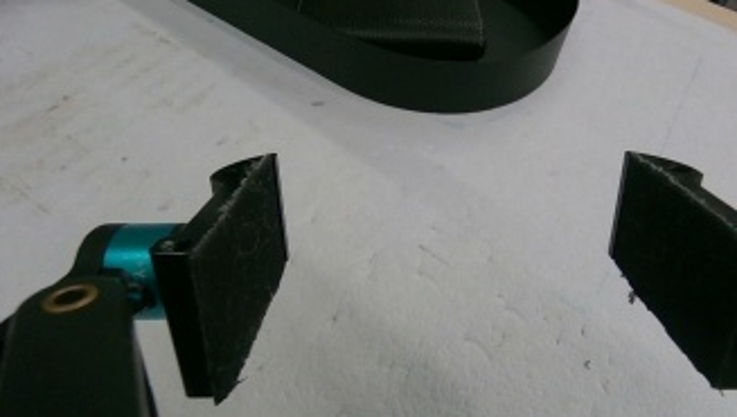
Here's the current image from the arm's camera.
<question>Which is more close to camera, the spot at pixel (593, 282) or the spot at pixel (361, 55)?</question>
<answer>spot at pixel (593, 282)</answer>
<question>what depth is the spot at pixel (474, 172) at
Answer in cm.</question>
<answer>21.0</answer>
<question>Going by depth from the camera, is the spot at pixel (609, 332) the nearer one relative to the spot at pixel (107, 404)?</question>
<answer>no</answer>
